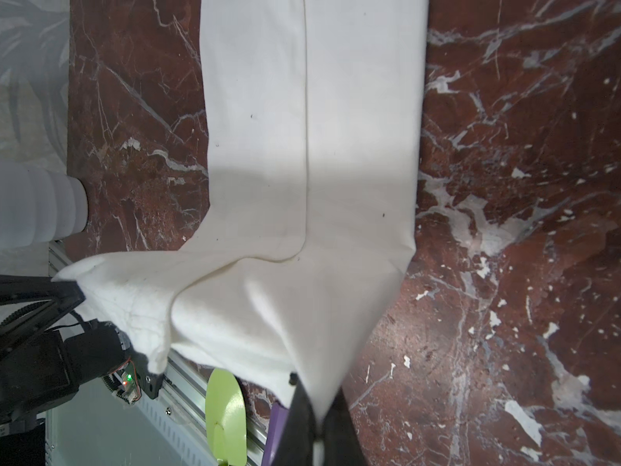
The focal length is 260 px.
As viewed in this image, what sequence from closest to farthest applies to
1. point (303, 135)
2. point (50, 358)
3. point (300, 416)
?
point (300, 416) → point (303, 135) → point (50, 358)

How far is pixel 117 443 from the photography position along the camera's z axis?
461 mm

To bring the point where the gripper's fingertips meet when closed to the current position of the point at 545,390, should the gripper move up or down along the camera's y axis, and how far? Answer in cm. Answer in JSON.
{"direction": "down", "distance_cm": 3.9}

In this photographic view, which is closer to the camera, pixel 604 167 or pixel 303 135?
pixel 604 167

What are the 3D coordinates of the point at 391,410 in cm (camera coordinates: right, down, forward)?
(6.5, 13.3, 20.7)

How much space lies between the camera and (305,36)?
214 mm

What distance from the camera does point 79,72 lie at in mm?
435

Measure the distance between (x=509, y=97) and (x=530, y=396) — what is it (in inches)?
6.82

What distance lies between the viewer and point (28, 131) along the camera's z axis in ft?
1.612

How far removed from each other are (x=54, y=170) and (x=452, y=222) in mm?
712

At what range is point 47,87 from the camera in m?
0.493

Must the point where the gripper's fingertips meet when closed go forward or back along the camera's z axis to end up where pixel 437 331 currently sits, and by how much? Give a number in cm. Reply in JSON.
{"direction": "forward", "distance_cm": 9.2}

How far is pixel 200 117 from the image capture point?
29.8 centimetres

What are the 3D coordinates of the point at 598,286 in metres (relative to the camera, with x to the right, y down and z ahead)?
(0.160, 0.027, 0.142)

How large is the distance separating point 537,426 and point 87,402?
0.707 meters

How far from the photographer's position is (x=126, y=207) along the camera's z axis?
1.284 feet

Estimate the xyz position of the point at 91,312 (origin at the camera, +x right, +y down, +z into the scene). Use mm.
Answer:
(-164, 56, 199)

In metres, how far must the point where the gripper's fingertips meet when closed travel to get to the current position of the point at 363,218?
0.130

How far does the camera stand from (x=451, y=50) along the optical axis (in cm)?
17.0

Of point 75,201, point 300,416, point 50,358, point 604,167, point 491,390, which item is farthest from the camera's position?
point 75,201

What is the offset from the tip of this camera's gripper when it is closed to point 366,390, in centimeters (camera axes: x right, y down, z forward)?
(4.6, 7.2, 12.3)

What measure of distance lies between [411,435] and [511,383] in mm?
84

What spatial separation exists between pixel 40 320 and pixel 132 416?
0.340m

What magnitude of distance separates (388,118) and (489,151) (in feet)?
0.224

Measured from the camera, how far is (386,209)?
0.194m

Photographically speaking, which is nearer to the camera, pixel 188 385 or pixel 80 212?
pixel 188 385

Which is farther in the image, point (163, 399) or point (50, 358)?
point (163, 399)
